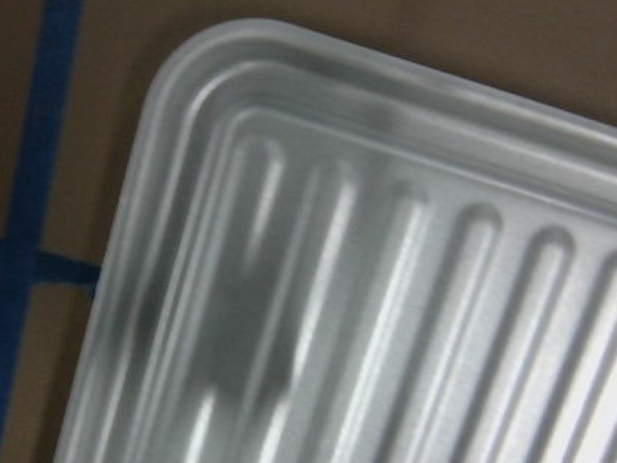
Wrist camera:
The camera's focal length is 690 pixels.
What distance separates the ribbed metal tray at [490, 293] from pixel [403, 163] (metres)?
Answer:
0.042 metres
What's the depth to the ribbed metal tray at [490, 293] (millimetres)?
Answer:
187 millimetres
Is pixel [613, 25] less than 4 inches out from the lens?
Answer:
Nope
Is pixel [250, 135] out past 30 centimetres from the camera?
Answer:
Nope
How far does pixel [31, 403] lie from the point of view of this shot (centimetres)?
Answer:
18.6 centimetres
